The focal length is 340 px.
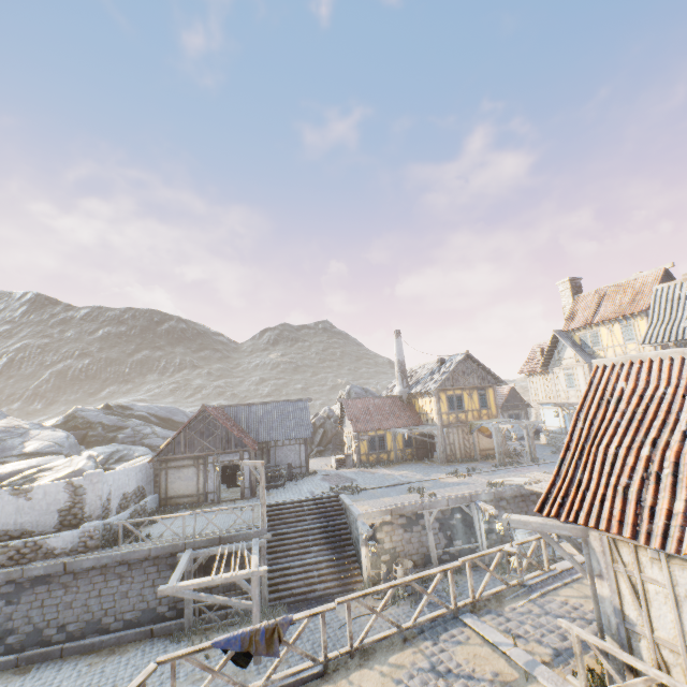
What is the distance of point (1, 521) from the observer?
1486 cm

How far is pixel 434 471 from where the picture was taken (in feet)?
82.3

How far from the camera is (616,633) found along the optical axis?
19.2ft

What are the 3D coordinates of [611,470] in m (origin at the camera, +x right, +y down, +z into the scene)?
(5.12, 2.43, 6.57)

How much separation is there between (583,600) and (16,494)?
70.7 ft

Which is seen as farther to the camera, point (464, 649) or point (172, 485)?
point (172, 485)

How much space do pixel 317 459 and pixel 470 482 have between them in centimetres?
1728

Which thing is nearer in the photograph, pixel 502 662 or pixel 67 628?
pixel 502 662

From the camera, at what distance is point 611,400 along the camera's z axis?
7.73m

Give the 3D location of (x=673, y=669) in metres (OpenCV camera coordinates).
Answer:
(4.98, 4.92, 5.19)

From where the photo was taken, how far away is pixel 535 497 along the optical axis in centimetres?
1964

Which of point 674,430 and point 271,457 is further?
point 271,457

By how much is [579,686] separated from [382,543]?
11.9 meters

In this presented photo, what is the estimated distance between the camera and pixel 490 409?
2958 cm

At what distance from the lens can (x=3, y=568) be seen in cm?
1384

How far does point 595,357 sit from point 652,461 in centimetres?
2447

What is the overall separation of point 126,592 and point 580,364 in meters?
31.7

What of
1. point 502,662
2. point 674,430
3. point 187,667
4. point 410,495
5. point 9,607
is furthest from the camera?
point 410,495

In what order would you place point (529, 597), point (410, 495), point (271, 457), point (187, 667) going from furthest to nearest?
point (271, 457) > point (410, 495) > point (187, 667) > point (529, 597)

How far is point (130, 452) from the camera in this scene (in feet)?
97.9

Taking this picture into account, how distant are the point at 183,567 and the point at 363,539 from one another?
792 cm

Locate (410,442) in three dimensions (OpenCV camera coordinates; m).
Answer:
(5.98, 8.84, 30.59)

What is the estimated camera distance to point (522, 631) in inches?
311
